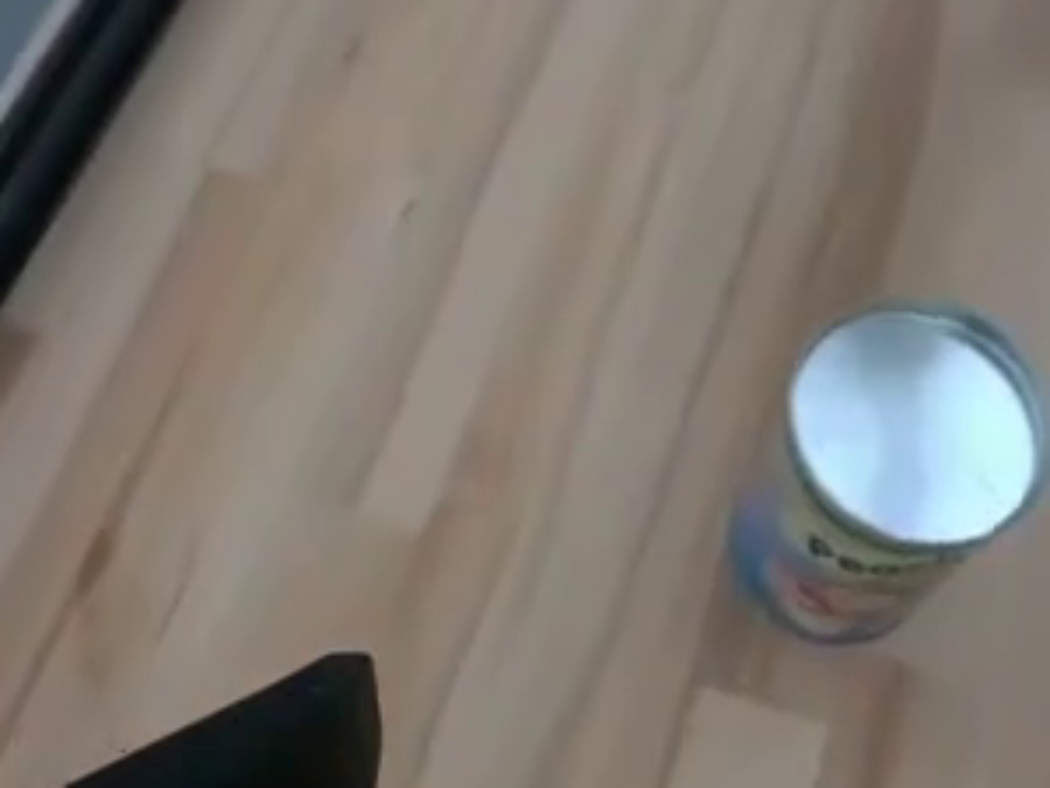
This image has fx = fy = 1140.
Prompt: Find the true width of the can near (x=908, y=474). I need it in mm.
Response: 61 millimetres

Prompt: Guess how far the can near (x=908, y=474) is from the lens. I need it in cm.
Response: 27.9 centimetres

